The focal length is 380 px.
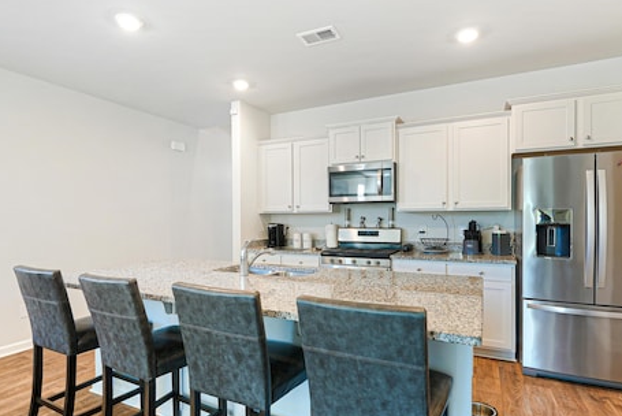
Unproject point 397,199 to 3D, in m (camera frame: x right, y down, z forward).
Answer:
(0.90, -0.08, 4.10)

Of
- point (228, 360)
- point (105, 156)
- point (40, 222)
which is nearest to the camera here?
point (228, 360)

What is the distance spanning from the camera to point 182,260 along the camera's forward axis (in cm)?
306

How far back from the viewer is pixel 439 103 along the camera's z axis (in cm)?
421

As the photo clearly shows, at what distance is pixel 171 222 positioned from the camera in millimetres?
5190

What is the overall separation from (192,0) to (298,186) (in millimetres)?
2413

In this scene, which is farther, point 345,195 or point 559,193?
point 345,195

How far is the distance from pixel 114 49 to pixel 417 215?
3307 millimetres

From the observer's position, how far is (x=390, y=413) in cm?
120

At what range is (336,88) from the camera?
13.6 feet

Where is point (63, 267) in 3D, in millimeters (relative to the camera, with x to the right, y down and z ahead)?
(-2617, 634, 3854)

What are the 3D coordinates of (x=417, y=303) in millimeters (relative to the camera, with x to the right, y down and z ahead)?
(458, 417, 1652)

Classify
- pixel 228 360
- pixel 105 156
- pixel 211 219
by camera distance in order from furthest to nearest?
pixel 211 219 > pixel 105 156 > pixel 228 360

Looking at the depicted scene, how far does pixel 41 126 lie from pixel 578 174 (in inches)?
189

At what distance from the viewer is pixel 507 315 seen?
132 inches

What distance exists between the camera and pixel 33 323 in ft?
6.67

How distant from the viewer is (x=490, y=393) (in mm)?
2756

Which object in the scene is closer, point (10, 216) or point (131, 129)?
point (10, 216)

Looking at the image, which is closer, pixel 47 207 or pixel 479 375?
pixel 479 375

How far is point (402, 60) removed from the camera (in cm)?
349

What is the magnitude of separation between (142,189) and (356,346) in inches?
170

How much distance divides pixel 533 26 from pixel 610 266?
184cm

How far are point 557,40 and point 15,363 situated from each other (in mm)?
5277
